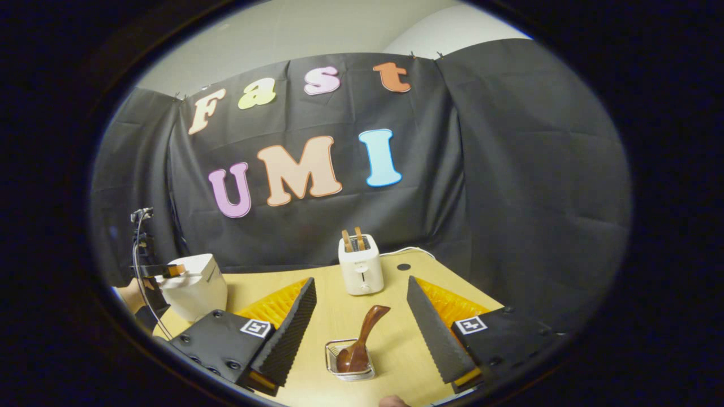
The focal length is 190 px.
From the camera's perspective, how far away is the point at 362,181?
82.3 centimetres

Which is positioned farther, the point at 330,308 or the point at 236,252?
the point at 236,252

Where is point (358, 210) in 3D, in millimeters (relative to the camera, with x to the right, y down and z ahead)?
(-18, 17, 839)

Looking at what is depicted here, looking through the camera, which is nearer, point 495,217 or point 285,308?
point 285,308

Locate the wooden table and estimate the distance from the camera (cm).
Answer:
(396, 339), 32.4 cm

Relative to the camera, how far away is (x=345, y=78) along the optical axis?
77.5 cm

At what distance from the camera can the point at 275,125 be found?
73.5 cm

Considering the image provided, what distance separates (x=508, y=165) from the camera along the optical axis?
0.606m

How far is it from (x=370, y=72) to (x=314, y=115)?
47.7cm

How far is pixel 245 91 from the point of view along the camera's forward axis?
0.659m

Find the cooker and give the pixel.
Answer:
[192, 285]

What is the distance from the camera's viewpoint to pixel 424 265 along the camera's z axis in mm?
651

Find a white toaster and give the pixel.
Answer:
(361,265)

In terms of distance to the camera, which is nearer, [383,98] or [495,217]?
[495,217]

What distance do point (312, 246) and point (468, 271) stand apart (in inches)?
34.19

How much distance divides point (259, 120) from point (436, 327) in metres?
1.017

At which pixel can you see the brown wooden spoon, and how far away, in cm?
(362,338), 25.0 cm

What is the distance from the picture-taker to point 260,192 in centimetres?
77.4

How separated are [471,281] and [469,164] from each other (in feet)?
2.405

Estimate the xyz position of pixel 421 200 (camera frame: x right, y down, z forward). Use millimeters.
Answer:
(279, -37, 825)

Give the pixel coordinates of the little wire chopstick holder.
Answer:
(350, 362)

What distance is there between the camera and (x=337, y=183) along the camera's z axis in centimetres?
81.5
